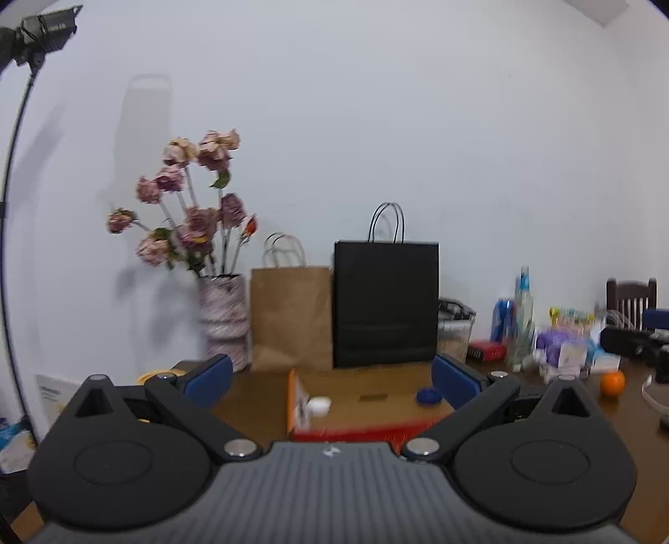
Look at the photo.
What's the range from the camera to pixel (x=140, y=273)?

802 mm.

Which one's nearer, pixel (x=233, y=388) or pixel (x=423, y=417)?

Pixel (x=423, y=417).

Please report the distance between the lens and pixel (x=71, y=234).

769 mm.

Pixel (x=468, y=66) is how far from the camera?

824 mm.

